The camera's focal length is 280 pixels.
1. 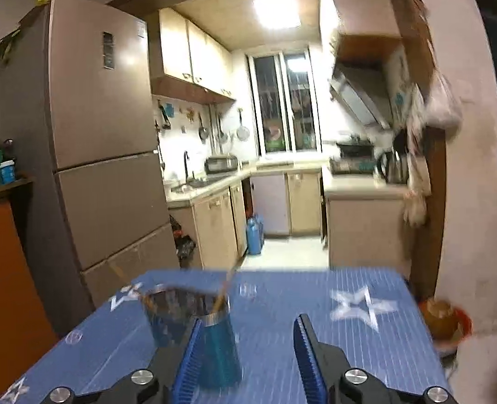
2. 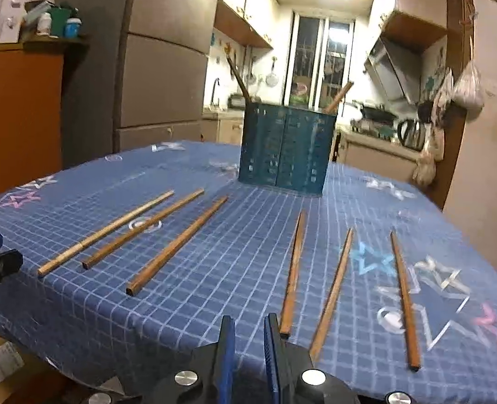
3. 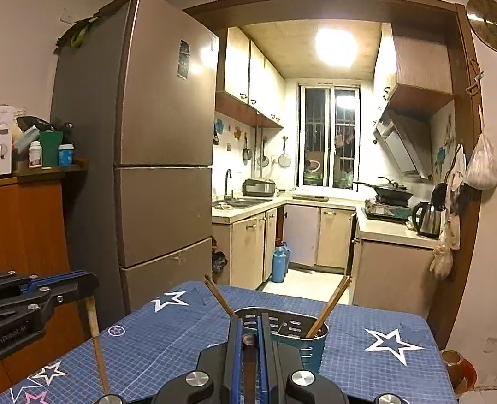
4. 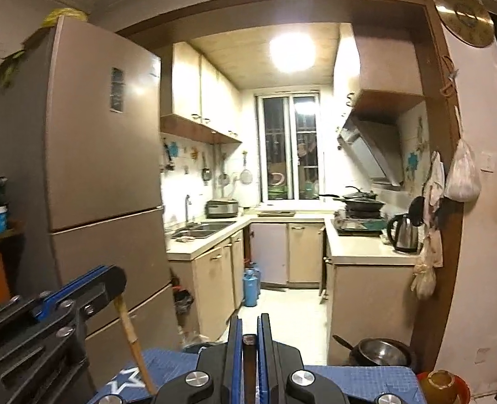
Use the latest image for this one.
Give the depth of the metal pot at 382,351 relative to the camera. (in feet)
4.2
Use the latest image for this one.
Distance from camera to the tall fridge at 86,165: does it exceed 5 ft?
nope
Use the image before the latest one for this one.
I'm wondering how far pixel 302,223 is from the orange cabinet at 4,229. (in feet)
9.1
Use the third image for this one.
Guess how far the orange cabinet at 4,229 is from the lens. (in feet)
2.2
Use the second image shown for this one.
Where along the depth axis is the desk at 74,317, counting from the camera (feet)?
0.6
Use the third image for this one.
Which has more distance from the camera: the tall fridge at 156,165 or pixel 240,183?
pixel 240,183
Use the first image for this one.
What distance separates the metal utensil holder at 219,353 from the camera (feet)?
1.1
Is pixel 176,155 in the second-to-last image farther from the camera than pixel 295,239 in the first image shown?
nope
